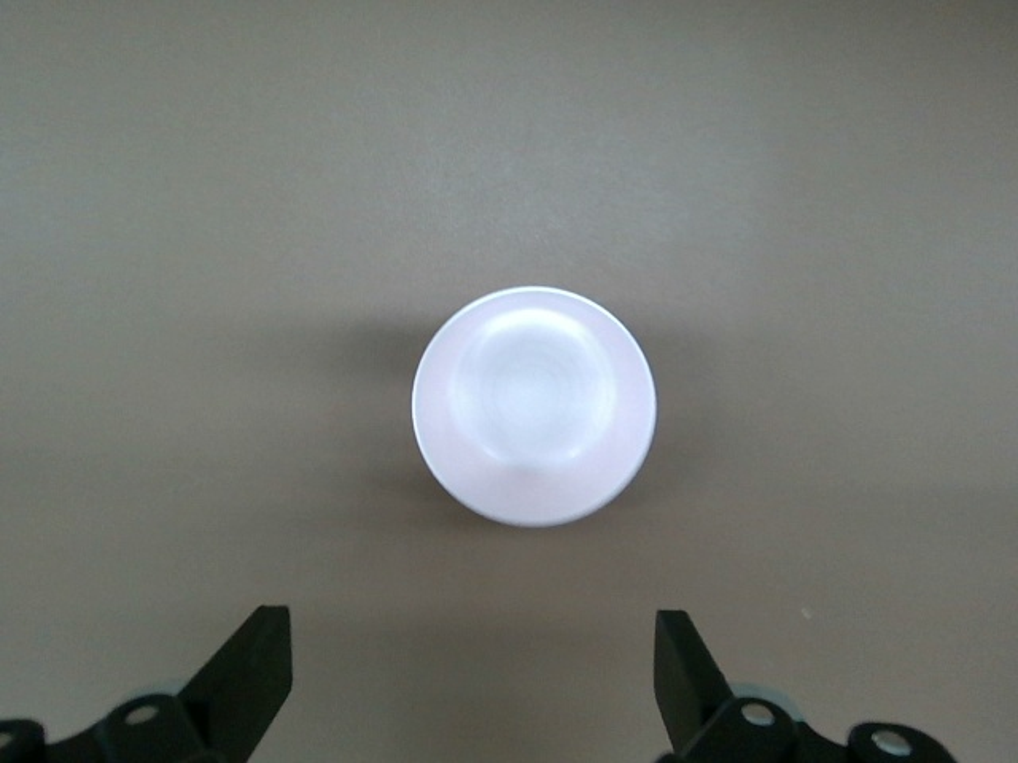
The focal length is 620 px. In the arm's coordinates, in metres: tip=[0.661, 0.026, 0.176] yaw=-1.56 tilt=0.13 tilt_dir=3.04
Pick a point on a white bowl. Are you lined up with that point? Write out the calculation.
White bowl: pixel (535, 404)
Where the gripper would land: (499, 435)
Gap right in the picture ≈ 0.020 m
Gap up in the picture ≈ 0.016 m
Picture right, in the arm's axes = (cos(yaw), sin(yaw)) = (cos(-1.56), sin(-1.56)) = (0.011, -1.000)
Picture up, in the arm's axes = (-sin(yaw), cos(yaw)) = (1.000, 0.011)
Move = gap right × picture right + gap up × picture up = 0.020 × (0.011, -1.000) + 0.016 × (1.000, 0.011) = (0.016, -0.020) m
New position = tip + move = (0.661, 0.026) + (0.016, -0.020) = (0.677, 0.006) m
Distance to move = √(0.016² + (-0.020)²) = 0.026 m
Lined up (within 0.02 m)? 0.026 ≥ 0.02, so no
